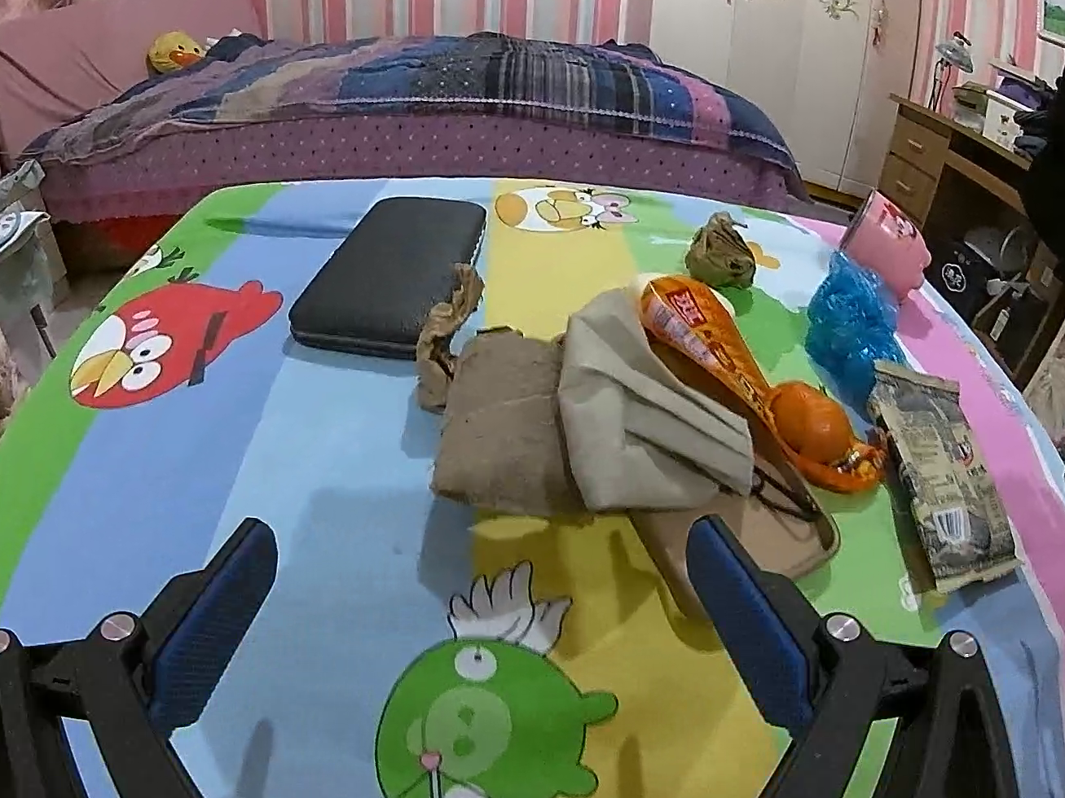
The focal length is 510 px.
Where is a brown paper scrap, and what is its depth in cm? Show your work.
Position in the image: (503, 427)
Endpoints: (508, 514), (521, 333)
Size in the image = √((521 - 508)² + (514 - 333)²) = 181 px
Actual size ≈ 5.8 cm
Distance = focal length · actual size / size in the image = 510 · 5.8 / 181 = 16.3 cm
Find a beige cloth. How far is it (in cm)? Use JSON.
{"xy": [642, 410], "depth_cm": 14.8}
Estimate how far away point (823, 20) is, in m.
1.539
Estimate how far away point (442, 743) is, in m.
0.114
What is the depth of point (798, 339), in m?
0.260
